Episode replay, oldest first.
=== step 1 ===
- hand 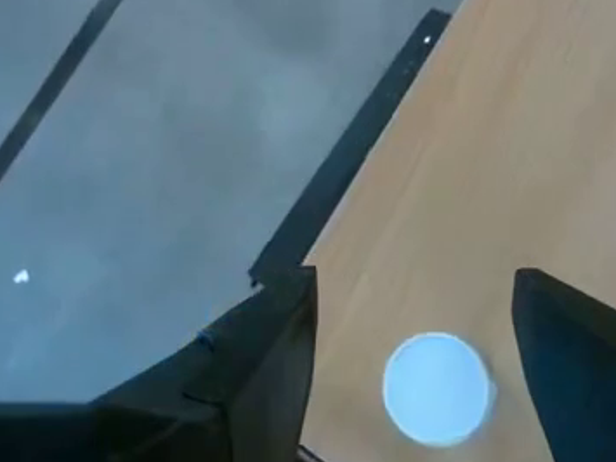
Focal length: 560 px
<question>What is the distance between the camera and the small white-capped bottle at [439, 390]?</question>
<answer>135 millimeters</answer>
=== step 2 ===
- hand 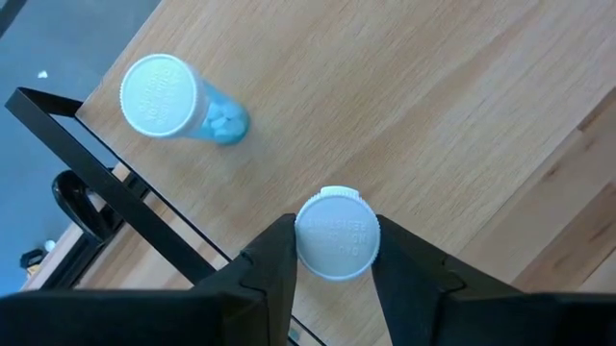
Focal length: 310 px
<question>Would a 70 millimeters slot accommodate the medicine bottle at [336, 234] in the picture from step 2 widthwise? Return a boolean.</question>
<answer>True</answer>
